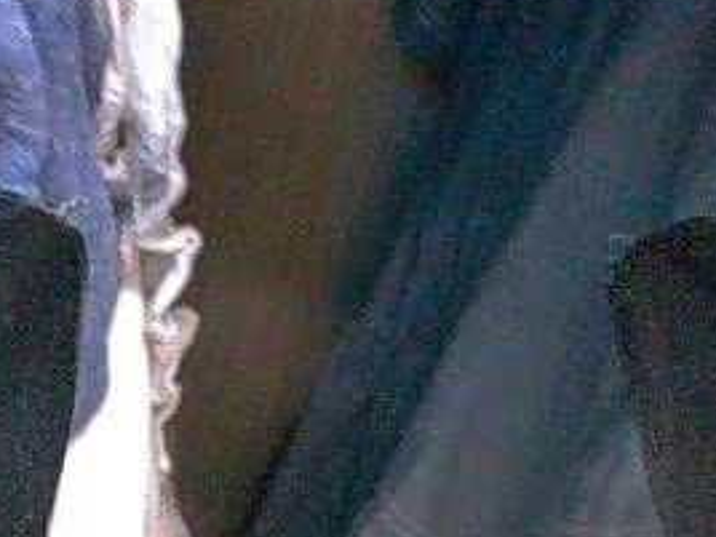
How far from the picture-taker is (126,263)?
248 mm

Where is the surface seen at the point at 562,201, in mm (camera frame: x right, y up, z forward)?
(70, 23, 379)

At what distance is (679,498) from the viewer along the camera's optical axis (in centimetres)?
9.4

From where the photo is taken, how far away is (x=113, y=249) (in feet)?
0.767

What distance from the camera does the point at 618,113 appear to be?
364mm

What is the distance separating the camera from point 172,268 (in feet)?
0.888

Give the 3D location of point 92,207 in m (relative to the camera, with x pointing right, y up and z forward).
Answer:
(-0.055, 0.013, 0.217)

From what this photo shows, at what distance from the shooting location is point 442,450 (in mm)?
405

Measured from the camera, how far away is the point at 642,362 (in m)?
0.102

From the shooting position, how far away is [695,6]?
35.1cm

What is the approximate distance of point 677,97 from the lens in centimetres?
34.8
